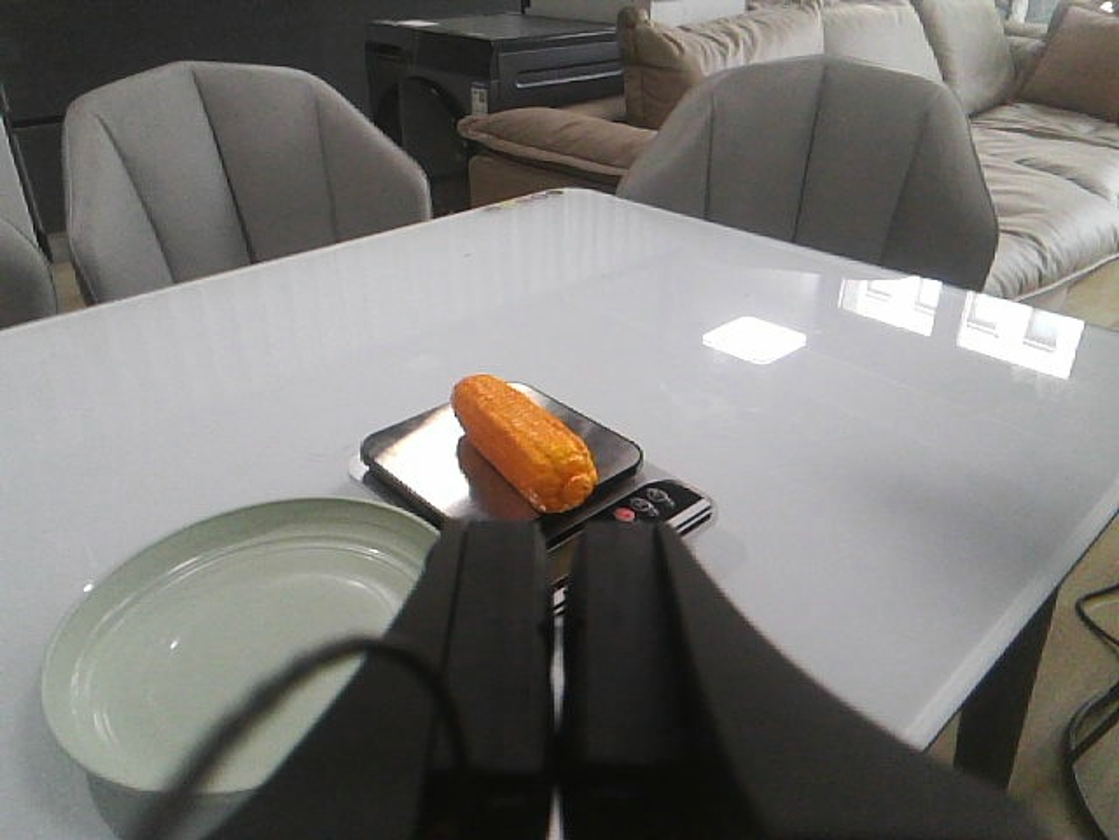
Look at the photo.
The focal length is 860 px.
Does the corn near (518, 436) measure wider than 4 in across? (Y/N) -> N
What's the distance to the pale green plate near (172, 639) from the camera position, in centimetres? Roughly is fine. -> 44 cm
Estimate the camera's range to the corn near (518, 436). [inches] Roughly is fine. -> 19 in
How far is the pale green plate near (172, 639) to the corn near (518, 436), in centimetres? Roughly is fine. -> 21 cm
